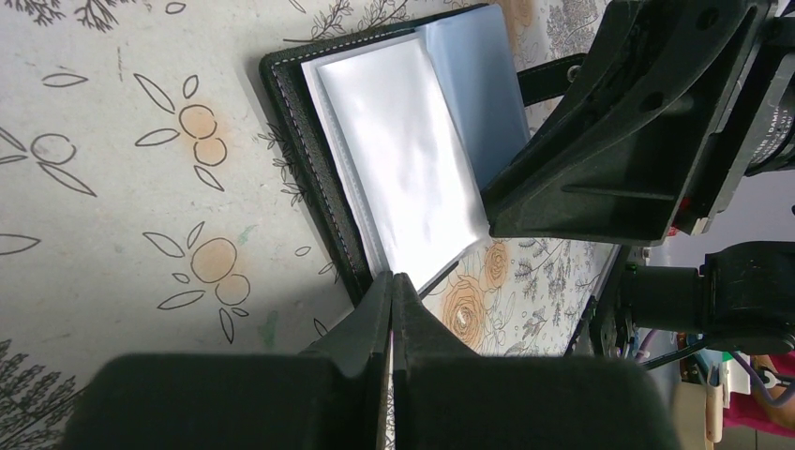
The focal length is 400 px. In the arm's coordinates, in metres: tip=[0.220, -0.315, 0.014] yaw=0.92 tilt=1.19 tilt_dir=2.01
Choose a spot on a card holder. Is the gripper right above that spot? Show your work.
Card holder: pixel (279, 70)
Where the gripper would land: (378, 279)
Gap right in the picture ≈ -0.051 m
Gap up in the picture ≈ 0.060 m
Picture right, in the arm's axes = (cos(yaw), sin(yaw)) = (cos(0.92), sin(0.92)) = (0.606, 0.796)
Picture up, in the arm's axes = (-sin(yaw), cos(yaw)) = (-0.796, 0.606)
Move = gap right · picture right + gap up · picture up = -0.051 · (0.606, 0.796) + 0.060 · (-0.796, 0.606) = (-0.079, -0.004) m
New position = tip + move = (0.220, -0.315) + (-0.079, -0.004) = (0.141, -0.319) m
Distance to move = √((-0.079)² + (-0.004)²) = 0.079 m
Lined up (within 0.02 m)? 0.079 ≥ 0.02, so no
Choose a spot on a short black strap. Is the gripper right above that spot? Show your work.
Short black strap: pixel (545, 83)
Where the gripper would land: (378, 279)
Gap right in the picture ≈ 0.104 m
Gap up in the picture ≈ 0.107 m
Picture right, in the arm's axes = (cos(yaw), sin(yaw)) = (cos(0.92), sin(0.92)) = (0.606, 0.796)
Picture up, in the arm's axes = (-sin(yaw), cos(yaw)) = (-0.796, 0.606)
Move = gap right · picture right + gap up · picture up = 0.104 · (0.606, 0.796) + 0.107 · (-0.796, 0.606) = (-0.022, 0.148) m
New position = tip + move = (0.220, -0.315) + (-0.022, 0.148) = (0.198, -0.167) m
Distance to move = √((-0.022)² + 0.148²) = 0.150 m
Lined up (within 0.02 m)? 0.150 ≥ 0.02, so no
